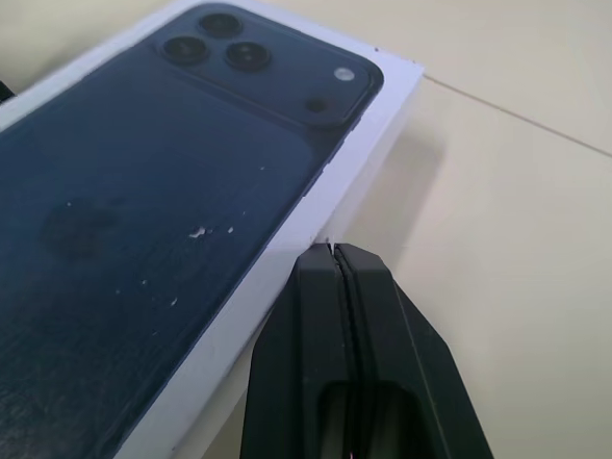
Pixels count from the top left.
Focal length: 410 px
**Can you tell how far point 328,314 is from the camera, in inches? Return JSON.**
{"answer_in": 2.6}

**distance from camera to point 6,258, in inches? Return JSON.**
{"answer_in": 3.4}

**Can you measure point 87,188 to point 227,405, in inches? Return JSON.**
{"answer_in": 2.4}

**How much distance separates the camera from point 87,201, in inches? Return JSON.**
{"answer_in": 3.7}

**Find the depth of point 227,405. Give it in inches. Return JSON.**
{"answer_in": 3.5}

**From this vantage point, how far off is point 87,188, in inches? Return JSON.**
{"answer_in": 3.8}

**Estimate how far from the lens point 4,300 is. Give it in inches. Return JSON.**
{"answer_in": 3.2}

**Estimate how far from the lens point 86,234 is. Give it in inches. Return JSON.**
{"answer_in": 3.5}

